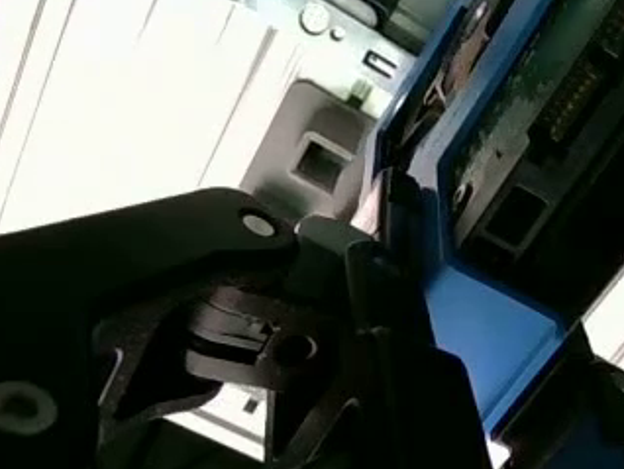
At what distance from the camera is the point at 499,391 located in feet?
0.432

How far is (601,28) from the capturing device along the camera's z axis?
4.75 inches

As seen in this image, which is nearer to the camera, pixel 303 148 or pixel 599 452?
pixel 599 452

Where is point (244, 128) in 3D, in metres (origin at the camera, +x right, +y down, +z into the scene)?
(-0.039, -0.062, 0.474)

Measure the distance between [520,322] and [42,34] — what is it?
0.406 meters

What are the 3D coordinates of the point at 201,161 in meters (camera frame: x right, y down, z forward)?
(-0.065, -0.043, 0.487)

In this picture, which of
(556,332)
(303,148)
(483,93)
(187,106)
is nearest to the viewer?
(556,332)

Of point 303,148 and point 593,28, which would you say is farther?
point 303,148

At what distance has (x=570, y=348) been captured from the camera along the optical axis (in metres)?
0.131

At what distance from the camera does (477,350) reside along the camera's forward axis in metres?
0.130

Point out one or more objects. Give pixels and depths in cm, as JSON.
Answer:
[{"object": "blue rail", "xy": [501, 344], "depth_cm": 12.9}]

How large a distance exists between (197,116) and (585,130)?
372 mm

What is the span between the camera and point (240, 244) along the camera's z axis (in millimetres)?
105

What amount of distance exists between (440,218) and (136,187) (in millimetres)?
382

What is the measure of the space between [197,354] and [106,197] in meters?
0.415

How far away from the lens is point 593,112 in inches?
4.79

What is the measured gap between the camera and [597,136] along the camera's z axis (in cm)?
12.1

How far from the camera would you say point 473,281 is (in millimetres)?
126
